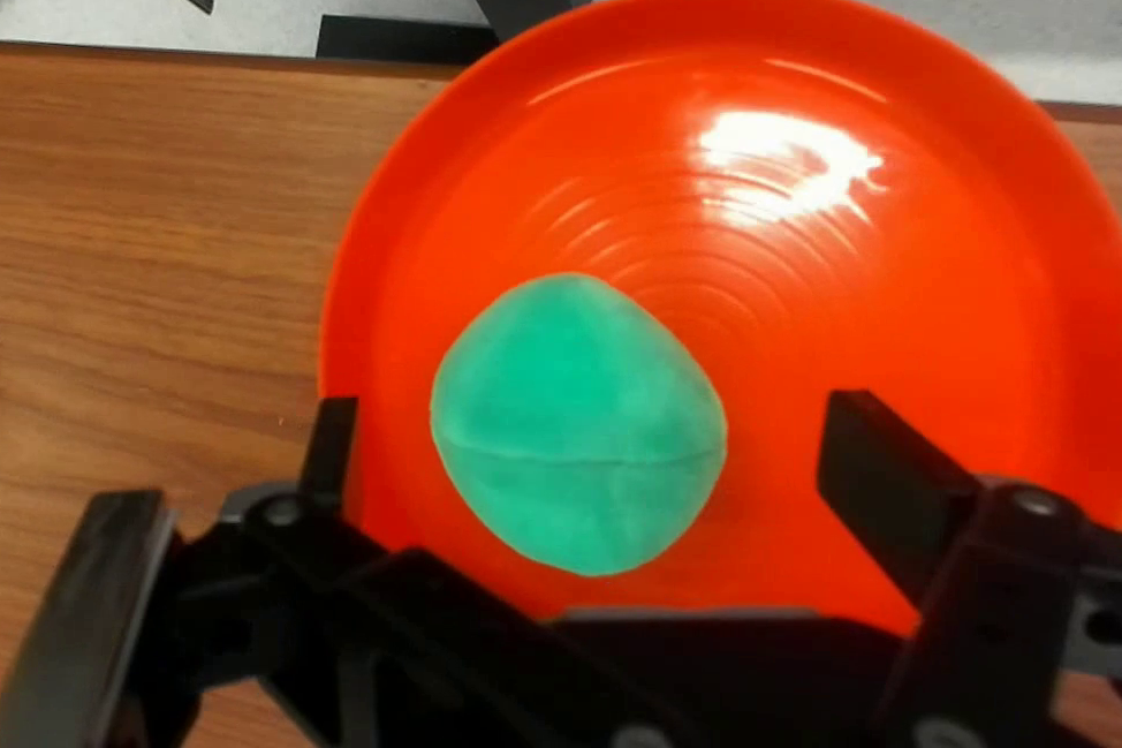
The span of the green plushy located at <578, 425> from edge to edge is 6.5 centimetres.
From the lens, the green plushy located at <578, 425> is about 17.4 centimetres away.
